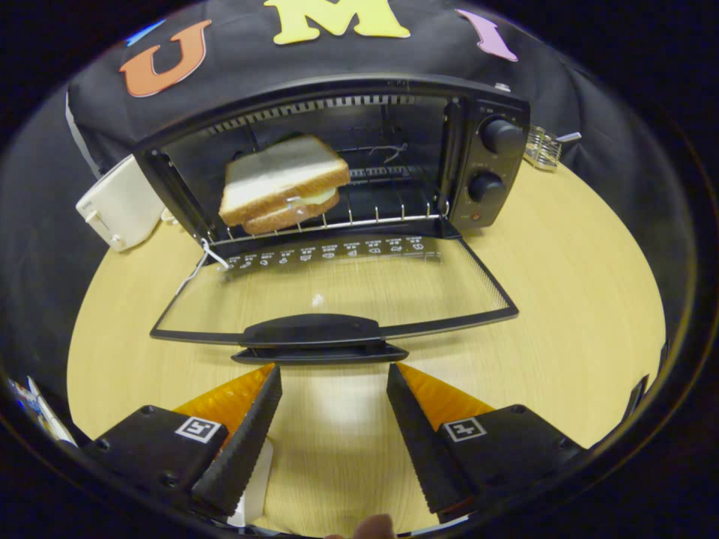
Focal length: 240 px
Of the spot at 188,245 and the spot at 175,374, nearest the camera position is the spot at 175,374.
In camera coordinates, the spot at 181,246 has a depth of 28.2 cm.
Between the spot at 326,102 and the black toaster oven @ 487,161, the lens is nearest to the spot at 326,102.
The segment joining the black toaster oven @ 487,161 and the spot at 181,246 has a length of 39.4 cm.
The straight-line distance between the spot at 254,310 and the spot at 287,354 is 7.5 cm.
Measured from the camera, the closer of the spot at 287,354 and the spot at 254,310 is the spot at 287,354.
